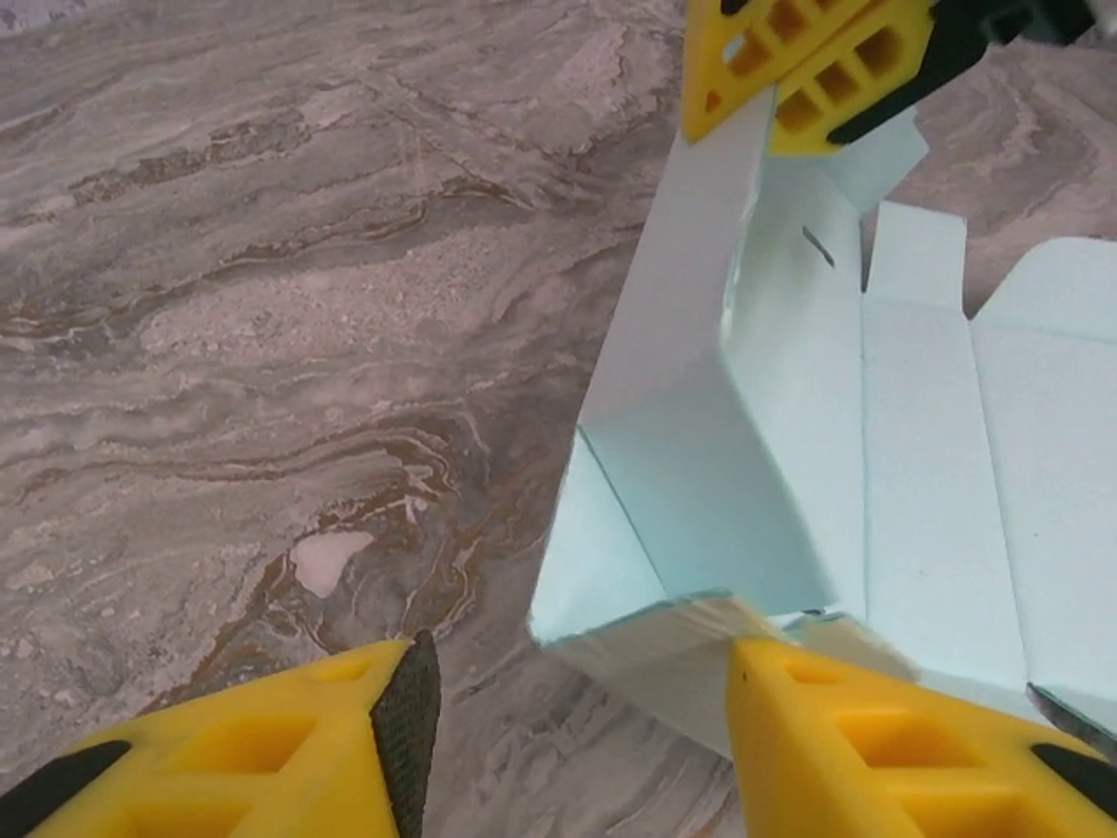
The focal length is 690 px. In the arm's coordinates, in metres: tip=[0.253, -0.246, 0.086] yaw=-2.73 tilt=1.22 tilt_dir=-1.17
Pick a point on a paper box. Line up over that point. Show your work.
Paper box: pixel (805, 440)
Where the gripper would land: (568, 822)
Offset right in the picture ~ 0.068 m
Offset up in the picture ~ 0.096 m
Picture right, in the arm's axes = (cos(yaw), sin(yaw)) = (cos(-2.73), sin(-2.73)) = (-0.916, -0.400)
Picture up, in the arm's axes = (-sin(yaw), cos(yaw)) = (0.400, -0.916)
Move = offset right * picture right + offset up * picture up = 0.068 * (-0.916, -0.400) + 0.096 * (0.400, -0.916) = (-0.024, -0.115) m
Target = tip + move = (0.253, -0.246) + (-0.024, -0.115) = (0.229, -0.361) m
Distance to move = sqrt((-0.024)**2 + (-0.115)**2) = 0.117 m
Lined up already (within 0.02 m)? 0.117 >= 0.02, so no
